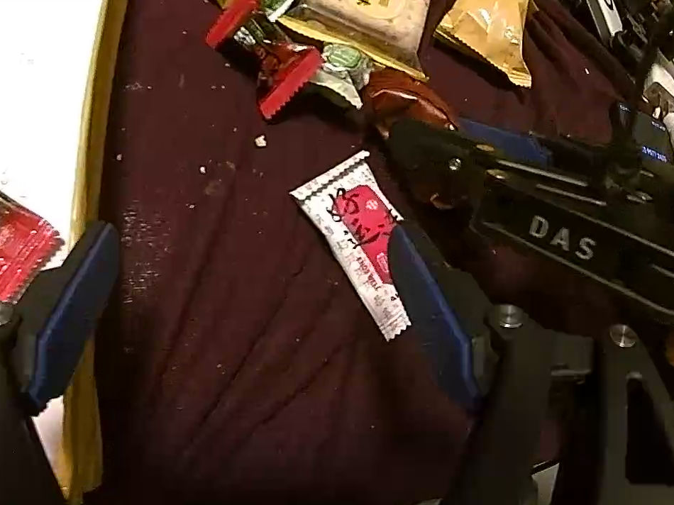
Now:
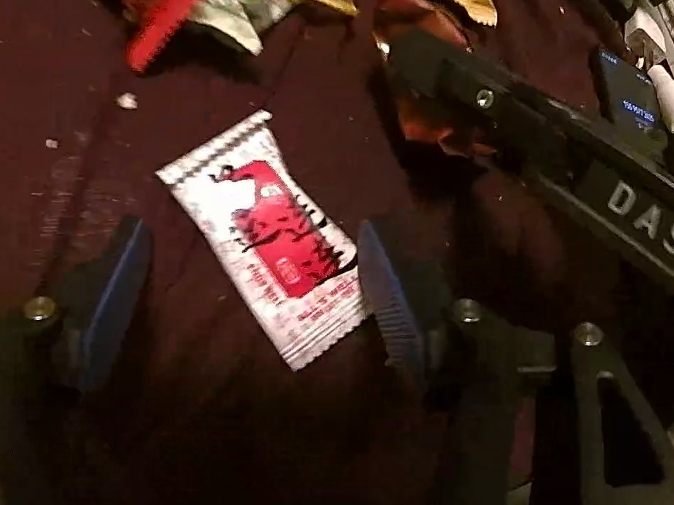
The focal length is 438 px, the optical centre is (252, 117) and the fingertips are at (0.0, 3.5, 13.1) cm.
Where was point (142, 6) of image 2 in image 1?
[275, 70]
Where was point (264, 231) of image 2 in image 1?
[368, 234]
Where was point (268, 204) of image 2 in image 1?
[370, 215]
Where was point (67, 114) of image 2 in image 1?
[213, 149]
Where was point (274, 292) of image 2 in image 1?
[374, 279]
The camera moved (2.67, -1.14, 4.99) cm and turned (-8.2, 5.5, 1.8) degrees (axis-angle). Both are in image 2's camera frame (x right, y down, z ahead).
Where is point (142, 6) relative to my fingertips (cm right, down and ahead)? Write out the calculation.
In image 1: (275, 70)
Lens distortion: small
With the camera's turn undone = (275, 70) rotated by (8.2, -5.5, -1.8) degrees = (230, 5)
Shift in x = 230 - 142 = 88 px
Pixels from centre = 230 - 252 = -22 px
Depth = (focal length × move right - pixels from centre × move ahead) / shift = (438 × 2.67 - (-22) × 4.99) / 88 = (1169.46 - (-109.78)) / 88 = 1279.24 / 88 = 14.5 cm
Right of the camera ≈ -3.8 cm
Down from the camera ≈ -3.8 cm
From the fingertips = (right, down, depth) - fingertips = (-3.8, -3.8, 14.5) - (0.0, 3.5, 13.1) = (-3.8, -7.3, 1.4) cm
If I closed now, would that point be between the fingertips? no
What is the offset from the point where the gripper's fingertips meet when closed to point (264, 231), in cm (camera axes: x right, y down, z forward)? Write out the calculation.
In image 1: (368, 234)
Lens distortion: too large to triangulate
Depth by eye ≈ 12.0 cm
Right of the camera = (x - centre x) × depth / focal length = (264 - 252) × 12.0 / 438 = 0.3 cm
Down from the camera = (y - centre y) × depth / focal length = (231 - 117) × 12.0 / 438 = 3.1 cm
From the fingertips = (right, down, depth) - fingertips = (0.3, 3.1, 12.0) - (0.0, 3.5, 13.1) = (0.3, -0.4, -1.1) cm
If I closed now, would that point be between the fingertips? yes
